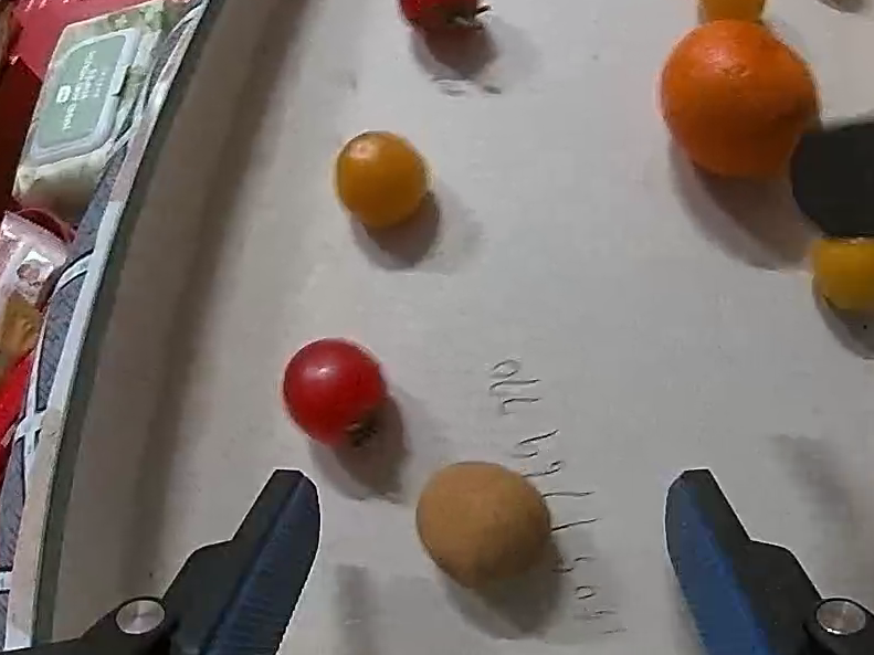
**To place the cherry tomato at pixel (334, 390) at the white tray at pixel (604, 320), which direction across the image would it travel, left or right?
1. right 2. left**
1. right

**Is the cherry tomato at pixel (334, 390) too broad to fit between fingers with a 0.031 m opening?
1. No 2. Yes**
1. No

